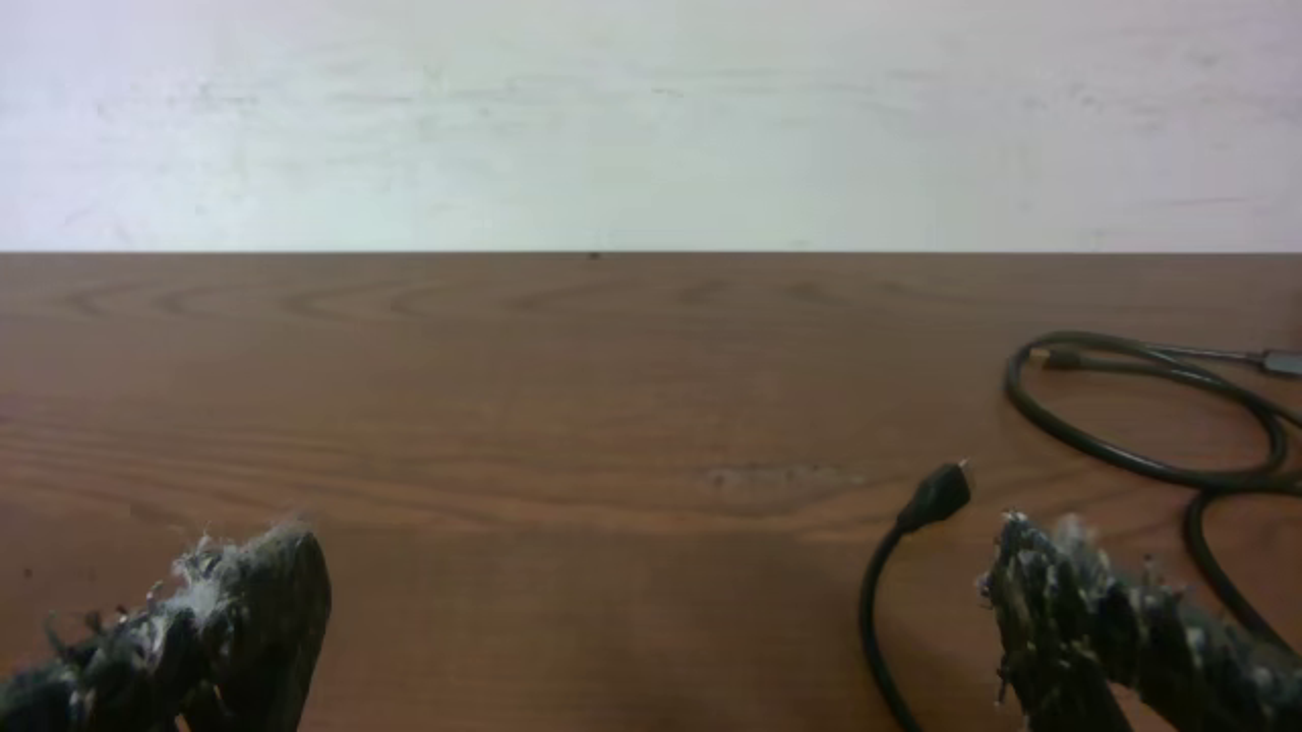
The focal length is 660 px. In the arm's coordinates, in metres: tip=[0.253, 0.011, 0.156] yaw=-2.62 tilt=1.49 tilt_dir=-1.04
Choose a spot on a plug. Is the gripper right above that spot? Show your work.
Plug: pixel (942, 495)
Where the gripper would land: below the picture
Offset right in the picture ≈ 0.140 m
Offset up in the picture ≈ 0.189 m
Picture right, in the arm's axes = (cos(yaw), sin(yaw)) = (cos(-2.62), sin(-2.62)) = (-0.867, -0.498)
Picture up, in the arm's axes = (-sin(yaw), cos(yaw)) = (0.498, -0.867)
Move = offset right × picture right + offset up × picture up = 0.140 × (-0.867, -0.498) + 0.189 × (0.498, -0.867) = (-0.027, -0.234) m
Goal = tip + move = (0.253, 0.011) + (-0.027, -0.234) = (0.226, -0.223) m
Distance to move = √((-0.027)² + (-0.234)²) = 0.236 m
Lined up (within 0.02 m)? 0.236 ≥ 0.02, so no
